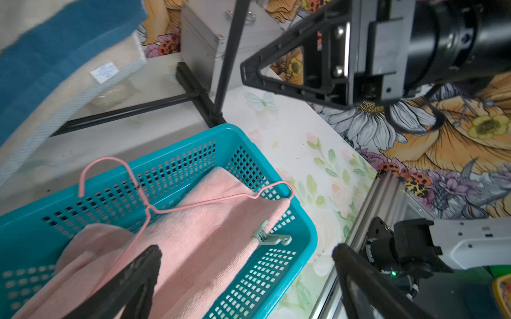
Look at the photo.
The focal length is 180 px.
**What's the approach-axis offset to the pink towel at pixel (205, 240) from the fingertips in mm? No need to be exact. Tell me briefly.**
About 137mm.

**What's the approach-axis offset to the white care label at pixel (107, 70) from the fingertips in mm? No need to be exact. Tell me briefly.**
About 244mm.

**What's the approach-axis offset to the teal basket at pixel (40, 227) from the fingertips in mm? No need to be exact. Tell me briefly.**
About 90mm.

**What's the left-right separation from the fingertips to the white care label at pixel (107, 70) in mm? No need to be exact. Tell me briefly.**
My estimate is 223mm left.

**The pink towel at pixel (205, 240) sits on which side of the fingers, left or right? Tell me briefly.**
Easy: left.

**My camera shows the white care label at pixel (107, 70); should I move up or down in this frame to point straight at it? Tell me briefly.**
Move the hand up.

